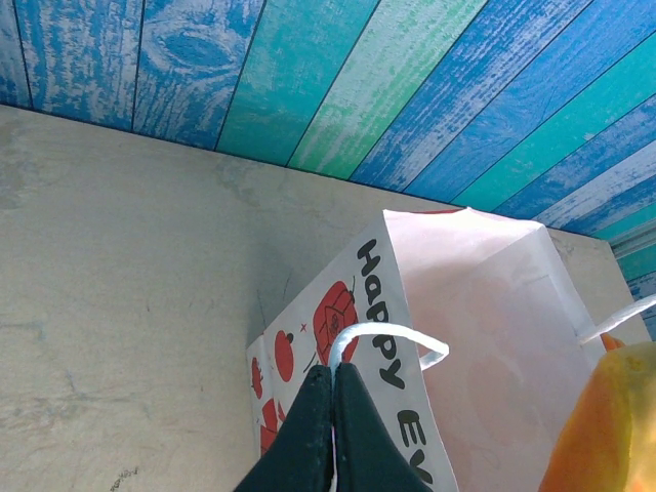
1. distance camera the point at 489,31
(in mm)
Around 396 millimetres.
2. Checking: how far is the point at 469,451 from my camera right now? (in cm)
Around 28 centimetres.
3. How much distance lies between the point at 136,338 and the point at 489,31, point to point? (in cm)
Around 45 centimetres.
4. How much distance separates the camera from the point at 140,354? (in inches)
Around 14 inches.
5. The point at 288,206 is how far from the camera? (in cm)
Around 49 centimetres.
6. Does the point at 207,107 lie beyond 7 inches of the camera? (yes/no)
Yes.
